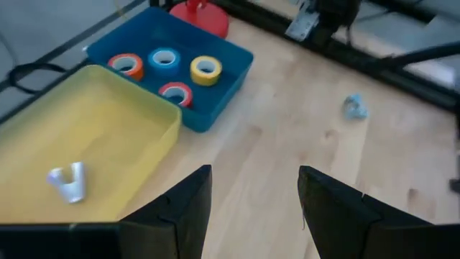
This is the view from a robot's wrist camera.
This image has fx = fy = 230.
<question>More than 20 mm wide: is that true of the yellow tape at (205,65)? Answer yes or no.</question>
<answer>Yes</answer>
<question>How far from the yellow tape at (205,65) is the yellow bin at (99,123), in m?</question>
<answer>Best guess: 0.225 m.</answer>
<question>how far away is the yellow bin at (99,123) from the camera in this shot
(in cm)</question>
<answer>Somewhere near 40.0 cm.</answer>
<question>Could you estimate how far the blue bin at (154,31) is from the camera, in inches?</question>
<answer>20.2 in, roughly.</answer>
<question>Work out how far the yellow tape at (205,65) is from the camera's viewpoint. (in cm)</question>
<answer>Depth: 47.6 cm.</answer>
